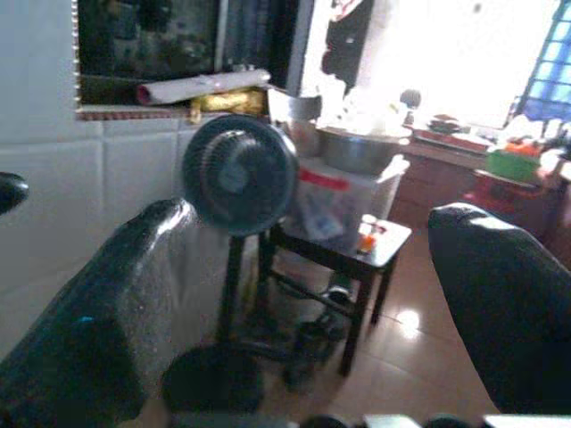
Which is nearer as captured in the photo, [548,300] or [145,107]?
[548,300]

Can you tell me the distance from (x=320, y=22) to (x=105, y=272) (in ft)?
4.299

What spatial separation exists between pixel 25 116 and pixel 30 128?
0.061 ft

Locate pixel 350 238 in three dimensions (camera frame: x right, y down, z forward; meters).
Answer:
(0.178, 0.079, 1.003)

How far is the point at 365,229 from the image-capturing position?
41.16 inches

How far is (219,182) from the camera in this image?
2.355 ft

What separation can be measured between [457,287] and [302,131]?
3.373 ft

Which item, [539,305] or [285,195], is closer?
[539,305]

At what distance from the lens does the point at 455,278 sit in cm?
8.8

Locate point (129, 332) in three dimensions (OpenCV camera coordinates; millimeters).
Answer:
(-27, 21, 62)

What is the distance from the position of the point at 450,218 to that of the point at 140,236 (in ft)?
0.243

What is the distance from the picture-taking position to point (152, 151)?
0.746 meters

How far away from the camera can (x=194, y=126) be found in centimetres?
83.0

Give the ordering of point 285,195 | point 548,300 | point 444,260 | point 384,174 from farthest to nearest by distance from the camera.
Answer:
1. point 384,174
2. point 285,195
3. point 444,260
4. point 548,300

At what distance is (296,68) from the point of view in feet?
3.930

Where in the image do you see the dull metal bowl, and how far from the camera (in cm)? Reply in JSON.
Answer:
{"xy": [358, 149], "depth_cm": 95.6}

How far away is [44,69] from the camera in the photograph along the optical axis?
51.8 cm

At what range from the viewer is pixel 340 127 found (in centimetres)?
97.9
